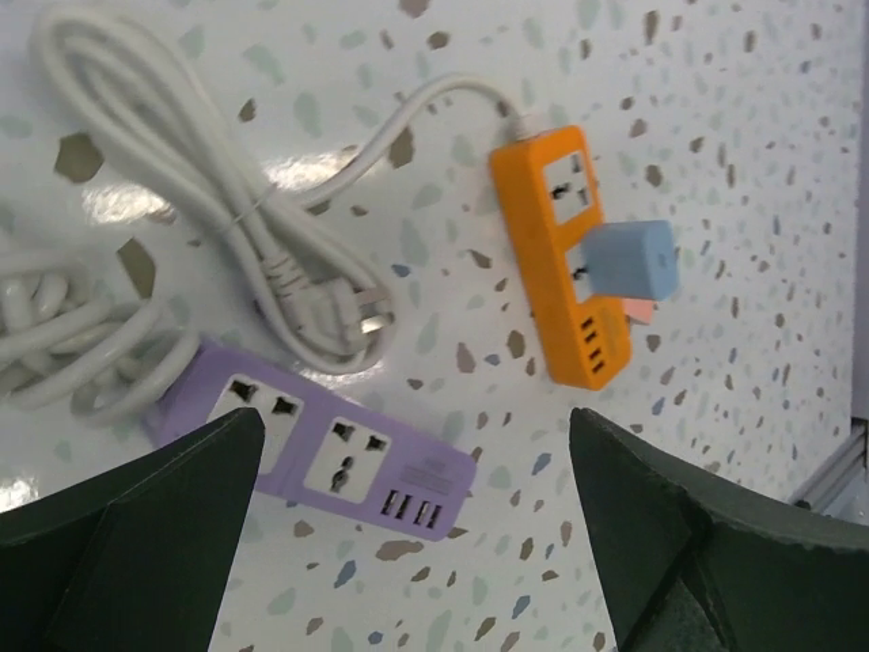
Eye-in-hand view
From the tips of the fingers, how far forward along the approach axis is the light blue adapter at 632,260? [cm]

around 13.8 centimetres

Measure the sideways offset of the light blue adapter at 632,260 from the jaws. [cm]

right 11.1 centimetres

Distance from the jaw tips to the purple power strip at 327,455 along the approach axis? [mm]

around 33 millimetres

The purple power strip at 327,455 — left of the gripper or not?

yes

